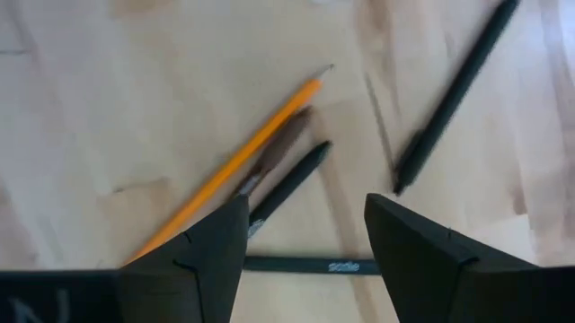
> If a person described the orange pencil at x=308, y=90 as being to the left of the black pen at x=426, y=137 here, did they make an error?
no
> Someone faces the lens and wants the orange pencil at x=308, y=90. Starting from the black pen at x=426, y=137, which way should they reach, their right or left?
right
